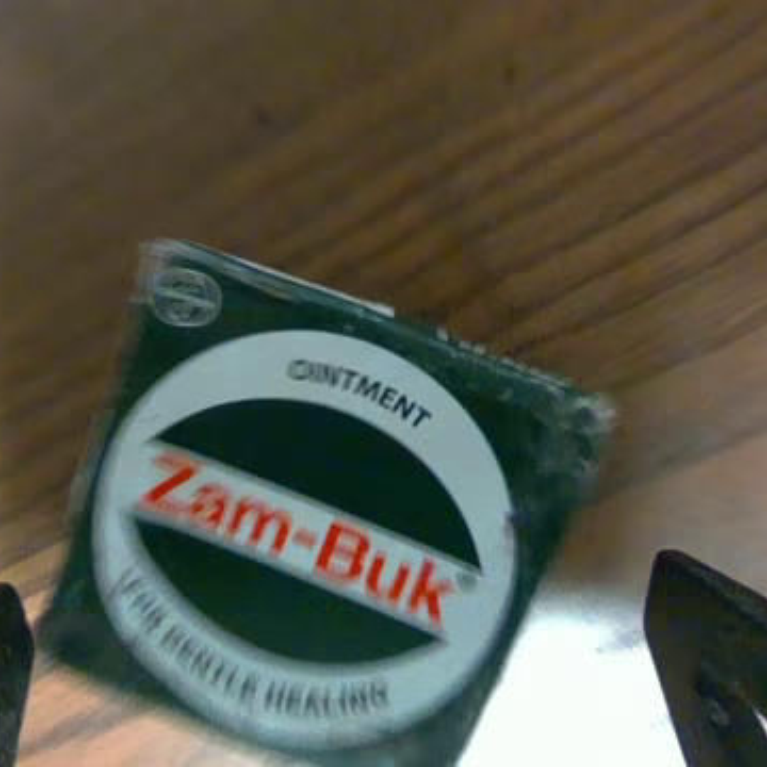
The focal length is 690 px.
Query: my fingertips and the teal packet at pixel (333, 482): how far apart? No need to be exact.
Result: approximately 21 mm
